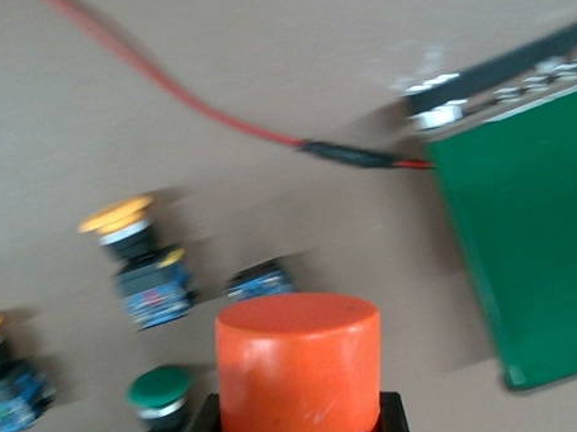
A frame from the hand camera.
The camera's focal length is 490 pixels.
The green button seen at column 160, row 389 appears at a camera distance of 33.0 cm.
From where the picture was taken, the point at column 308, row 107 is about 29.6 cm away.
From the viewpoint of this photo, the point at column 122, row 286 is 31.0 cm away.
